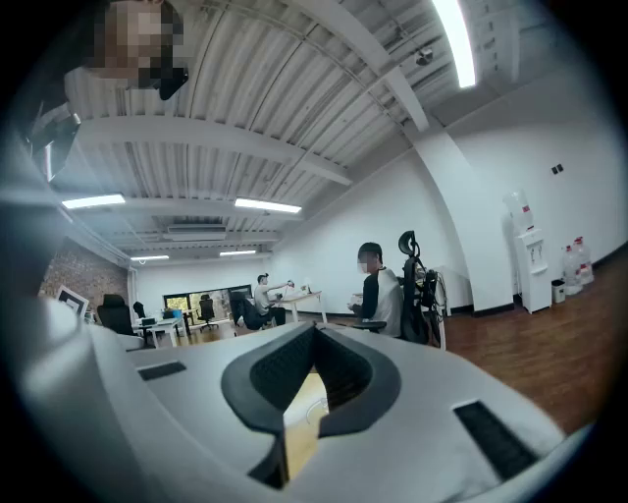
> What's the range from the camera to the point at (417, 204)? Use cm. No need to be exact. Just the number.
198
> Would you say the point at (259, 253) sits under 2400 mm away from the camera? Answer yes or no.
no
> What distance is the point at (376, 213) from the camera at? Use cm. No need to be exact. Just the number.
253
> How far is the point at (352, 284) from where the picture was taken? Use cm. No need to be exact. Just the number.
301
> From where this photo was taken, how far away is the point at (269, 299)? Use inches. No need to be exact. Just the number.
116
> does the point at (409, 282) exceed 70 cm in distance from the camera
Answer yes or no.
yes
